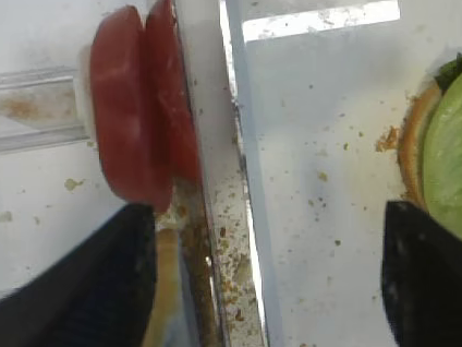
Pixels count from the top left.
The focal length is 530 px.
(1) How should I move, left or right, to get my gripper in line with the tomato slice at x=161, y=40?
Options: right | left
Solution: left
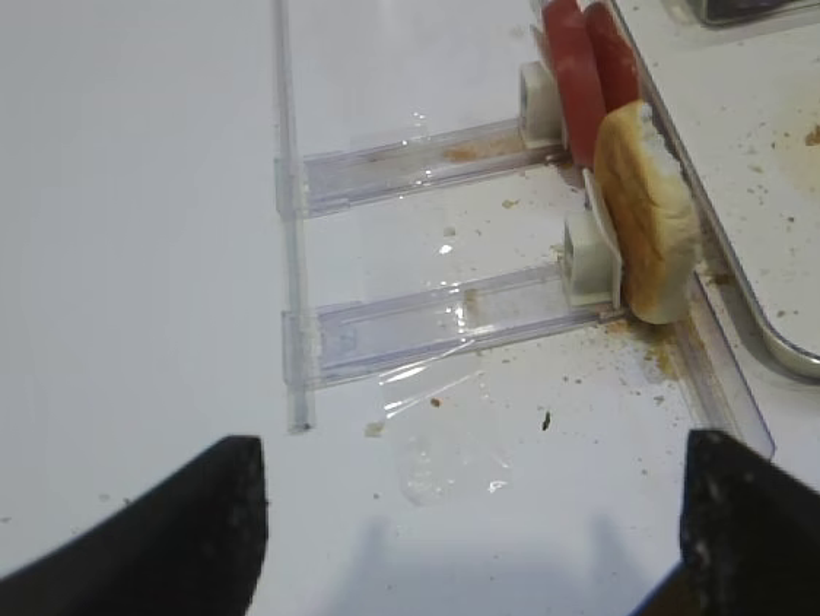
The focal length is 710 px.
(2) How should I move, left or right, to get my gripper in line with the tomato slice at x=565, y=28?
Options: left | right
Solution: right
